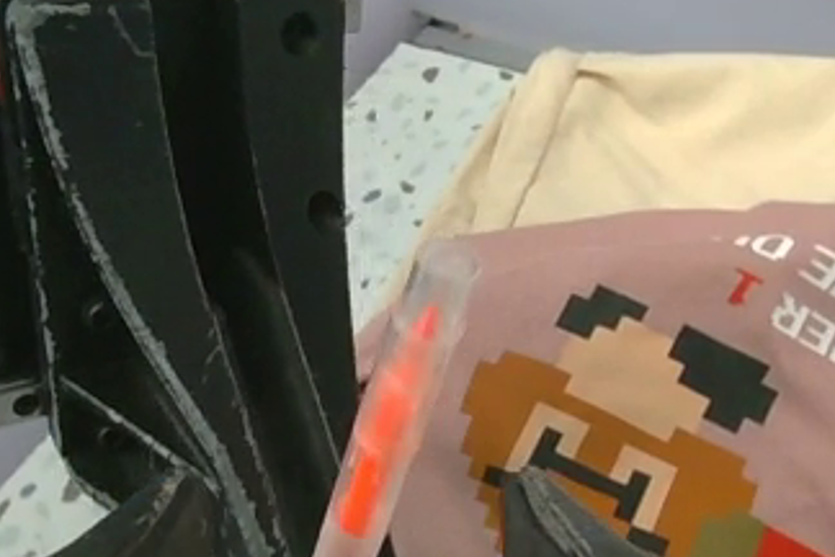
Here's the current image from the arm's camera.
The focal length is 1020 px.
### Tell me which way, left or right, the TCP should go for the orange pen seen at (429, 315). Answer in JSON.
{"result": "right"}

